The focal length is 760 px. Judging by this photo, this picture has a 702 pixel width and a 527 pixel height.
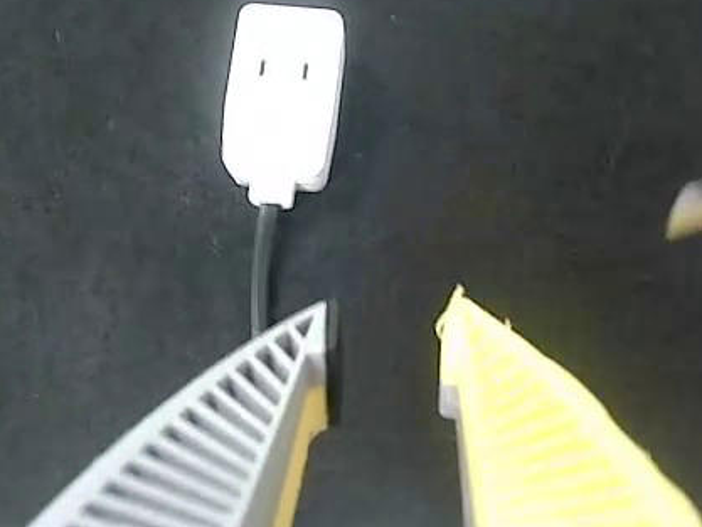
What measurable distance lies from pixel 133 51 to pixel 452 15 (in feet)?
0.35

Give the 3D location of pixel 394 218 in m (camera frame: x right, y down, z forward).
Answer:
(0.013, -0.014, 0.227)

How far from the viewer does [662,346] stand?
214 millimetres

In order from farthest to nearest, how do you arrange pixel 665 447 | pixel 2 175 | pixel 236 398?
pixel 2 175
pixel 665 447
pixel 236 398

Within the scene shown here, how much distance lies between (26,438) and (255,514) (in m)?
0.14

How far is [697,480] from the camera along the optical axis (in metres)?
0.20

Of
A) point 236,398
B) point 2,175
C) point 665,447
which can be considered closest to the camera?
point 236,398

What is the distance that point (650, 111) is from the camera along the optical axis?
24.0 centimetres

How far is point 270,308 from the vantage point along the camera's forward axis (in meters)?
0.22

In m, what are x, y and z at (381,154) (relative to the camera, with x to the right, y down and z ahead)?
(0.009, -0.034, 0.234)

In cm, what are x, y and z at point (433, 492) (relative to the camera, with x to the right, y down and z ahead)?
(2.1, 5.9, 20.1)

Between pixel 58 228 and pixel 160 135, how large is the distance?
0.04 meters

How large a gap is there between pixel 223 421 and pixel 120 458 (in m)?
0.01

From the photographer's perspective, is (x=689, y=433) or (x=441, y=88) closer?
(x=689, y=433)

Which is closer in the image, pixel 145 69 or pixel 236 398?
pixel 236 398

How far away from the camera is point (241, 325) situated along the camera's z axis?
0.709 feet

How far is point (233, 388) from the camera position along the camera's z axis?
0.365 ft

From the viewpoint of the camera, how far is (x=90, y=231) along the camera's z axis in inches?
8.88

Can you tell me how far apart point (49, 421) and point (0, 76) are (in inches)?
4.35

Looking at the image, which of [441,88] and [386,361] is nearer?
[386,361]

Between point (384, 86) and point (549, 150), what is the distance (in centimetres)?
5.6

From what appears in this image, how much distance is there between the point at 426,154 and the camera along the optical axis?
234 millimetres

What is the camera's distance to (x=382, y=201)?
229 mm
